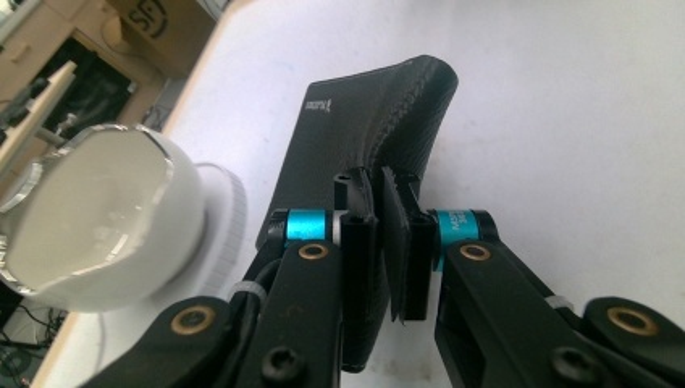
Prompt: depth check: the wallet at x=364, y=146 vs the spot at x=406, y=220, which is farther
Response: The wallet at x=364, y=146.

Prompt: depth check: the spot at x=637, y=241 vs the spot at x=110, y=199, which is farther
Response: The spot at x=110, y=199.

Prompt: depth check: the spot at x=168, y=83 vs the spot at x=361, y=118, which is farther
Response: The spot at x=168, y=83.

